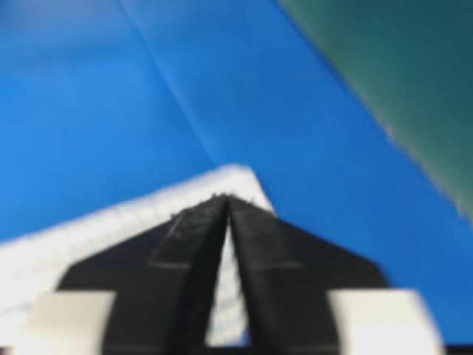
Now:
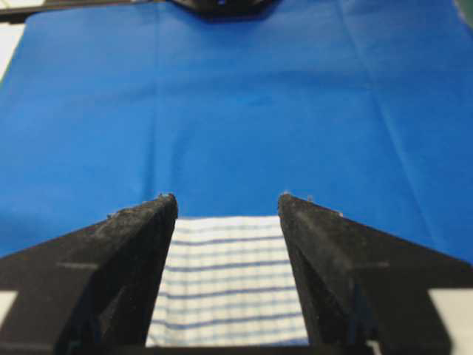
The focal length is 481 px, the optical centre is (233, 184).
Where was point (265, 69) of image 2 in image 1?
[15, 53]
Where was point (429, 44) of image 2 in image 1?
out of view
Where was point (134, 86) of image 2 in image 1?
out of view
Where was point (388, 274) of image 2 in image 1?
on the gripper
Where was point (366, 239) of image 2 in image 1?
on the gripper
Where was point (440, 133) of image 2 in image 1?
[238, 83]
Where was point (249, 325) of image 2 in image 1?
out of view
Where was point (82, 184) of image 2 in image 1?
out of view
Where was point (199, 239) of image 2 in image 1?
out of view
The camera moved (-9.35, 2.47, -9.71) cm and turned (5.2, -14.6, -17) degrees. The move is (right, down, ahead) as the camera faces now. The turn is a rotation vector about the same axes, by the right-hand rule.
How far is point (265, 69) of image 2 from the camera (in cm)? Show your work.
In image 1: (15, 53)
Lens distortion: small
Without the rotation = (15, 53) rotated by (-5.2, 14.6, 17) degrees = (188, 70)
Disparity in x = 188 - 265 = -77 px
Pixels from centre = 188 - 233 = -45 px
Depth = (focal length * move right - pixels from centre * move ahead) / disparity = (481 * (-9.35) - (-45) * (-9.71)) / (-77) = (-4497.35 - 436.95) / (-77) = -4934.3 / (-77) = 64.1 cm
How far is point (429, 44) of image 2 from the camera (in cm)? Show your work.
In image 1: out of view, so can't triangulate
Depth by eye ≈ 66.2 cm
